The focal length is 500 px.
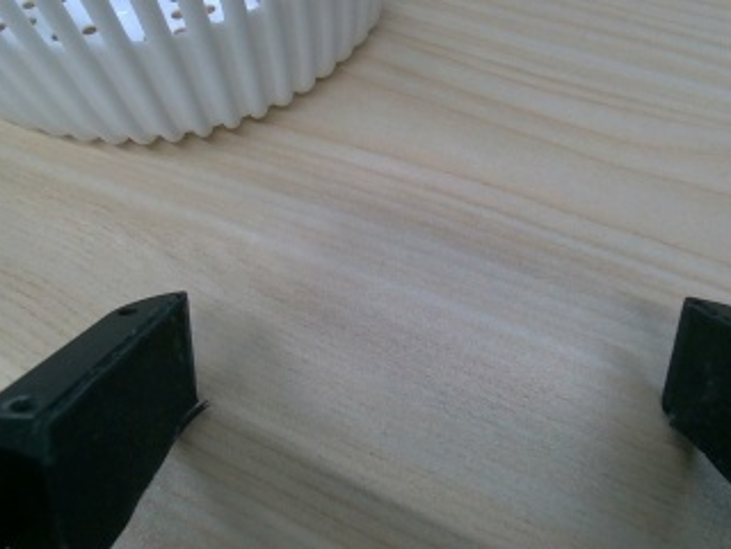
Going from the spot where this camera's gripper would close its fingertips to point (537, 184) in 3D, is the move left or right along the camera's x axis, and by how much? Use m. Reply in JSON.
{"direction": "right", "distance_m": 0.028}

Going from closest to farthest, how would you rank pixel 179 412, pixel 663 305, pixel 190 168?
pixel 179 412, pixel 663 305, pixel 190 168

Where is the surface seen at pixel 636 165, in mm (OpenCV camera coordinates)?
(64, -26, 116)

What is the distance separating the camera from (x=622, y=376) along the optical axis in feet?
0.310

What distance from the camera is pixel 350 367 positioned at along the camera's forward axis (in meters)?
0.098

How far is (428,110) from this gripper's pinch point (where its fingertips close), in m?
0.050

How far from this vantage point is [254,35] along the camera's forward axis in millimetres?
106

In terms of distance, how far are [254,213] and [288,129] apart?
26mm

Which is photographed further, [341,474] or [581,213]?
[581,213]

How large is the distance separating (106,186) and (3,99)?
2.7 centimetres

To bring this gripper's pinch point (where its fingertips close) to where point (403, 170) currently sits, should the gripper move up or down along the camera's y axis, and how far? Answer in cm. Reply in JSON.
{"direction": "up", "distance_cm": 3.1}

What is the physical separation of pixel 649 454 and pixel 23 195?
14.6 cm

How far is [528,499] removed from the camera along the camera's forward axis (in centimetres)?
8.6

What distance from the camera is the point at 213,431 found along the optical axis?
0.094 metres

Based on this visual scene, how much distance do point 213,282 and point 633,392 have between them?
0.287ft

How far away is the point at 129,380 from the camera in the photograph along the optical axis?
0.061 meters

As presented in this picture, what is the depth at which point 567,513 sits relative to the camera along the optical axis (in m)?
0.085

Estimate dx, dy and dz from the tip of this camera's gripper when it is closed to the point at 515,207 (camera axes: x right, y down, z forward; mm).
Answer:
(22, -22, 0)

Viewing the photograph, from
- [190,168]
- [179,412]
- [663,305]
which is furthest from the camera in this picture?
[190,168]

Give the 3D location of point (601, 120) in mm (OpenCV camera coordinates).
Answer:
(59, -39, 122)

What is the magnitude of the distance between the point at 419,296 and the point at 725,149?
8.4 cm

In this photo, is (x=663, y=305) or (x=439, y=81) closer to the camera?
(x=663, y=305)

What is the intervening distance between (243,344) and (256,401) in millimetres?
12

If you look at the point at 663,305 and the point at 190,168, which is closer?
the point at 663,305

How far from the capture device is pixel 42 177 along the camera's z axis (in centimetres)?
12.1

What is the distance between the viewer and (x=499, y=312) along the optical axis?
101 mm

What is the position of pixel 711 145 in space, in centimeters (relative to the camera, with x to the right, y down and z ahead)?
(8.4, -3.1, 11.7)
